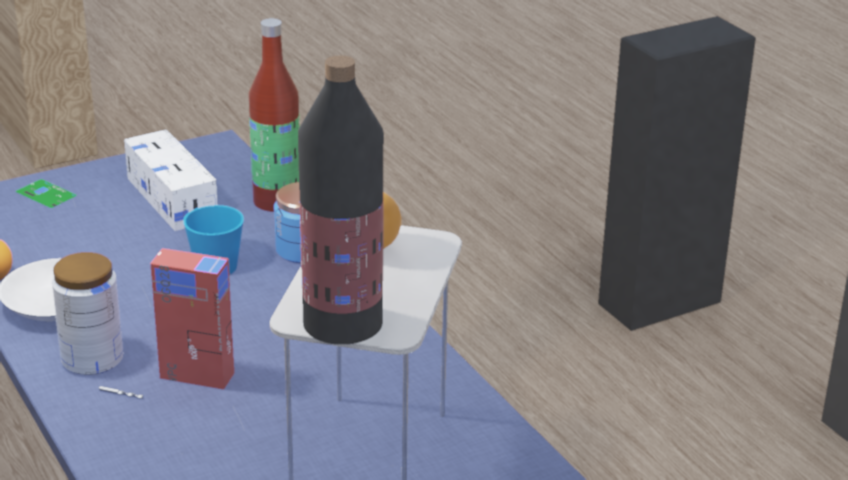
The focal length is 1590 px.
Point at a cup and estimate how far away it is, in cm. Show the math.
Position in the image: (215, 232)
Opposite edges: (186, 234), (240, 242)
Size in the image = sqrt((240 - 186)^2 + (242 - 234)^2) = 55 px
Physical size: about 7.8 cm
Depth = focal length * physical size / size in the image = 1590 * 7.8 / 55 = 225.5 cm
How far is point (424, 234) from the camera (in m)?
1.91
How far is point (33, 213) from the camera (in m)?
2.45
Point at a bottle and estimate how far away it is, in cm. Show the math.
Position in the image: (341, 211)
Opposite edges: (299, 200), (383, 200)
Size in the image = 383 - 299 = 84 px
Physical size: about 8.7 cm
Depth = focal length * physical size / size in the image = 1590 * 8.7 / 84 = 164.7 cm
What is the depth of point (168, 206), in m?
2.41
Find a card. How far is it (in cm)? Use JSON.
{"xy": [46, 193], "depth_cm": 250.7}
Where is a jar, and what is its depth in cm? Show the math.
Position in the image: (87, 313)
Opposite edges: (81, 252), (93, 374)
Size in the image = sqrt((93 - 81)^2 + (374 - 252)^2) = 123 px
Physical size: about 16.1 cm
Depth = focal length * physical size / size in the image = 1590 * 16.1 / 123 = 208.1 cm
